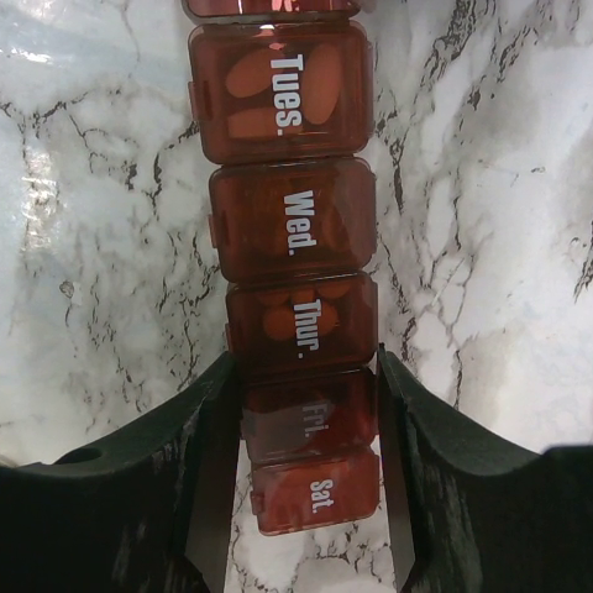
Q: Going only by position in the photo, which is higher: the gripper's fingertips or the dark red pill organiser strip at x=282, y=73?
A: the dark red pill organiser strip at x=282, y=73
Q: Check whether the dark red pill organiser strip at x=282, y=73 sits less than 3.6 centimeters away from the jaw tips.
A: no
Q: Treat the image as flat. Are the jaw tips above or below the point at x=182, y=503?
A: above
